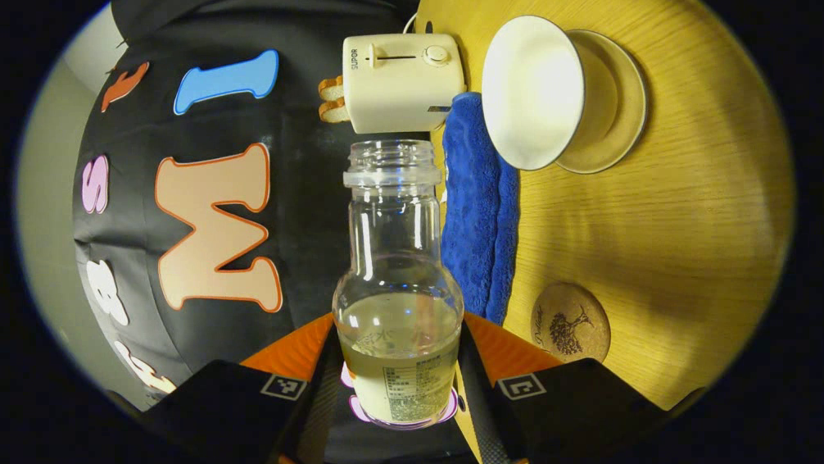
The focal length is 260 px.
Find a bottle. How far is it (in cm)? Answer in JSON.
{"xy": [397, 311], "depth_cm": 9.6}
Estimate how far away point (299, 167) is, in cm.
46.8
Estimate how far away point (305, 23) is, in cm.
43.6
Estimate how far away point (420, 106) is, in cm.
30.8
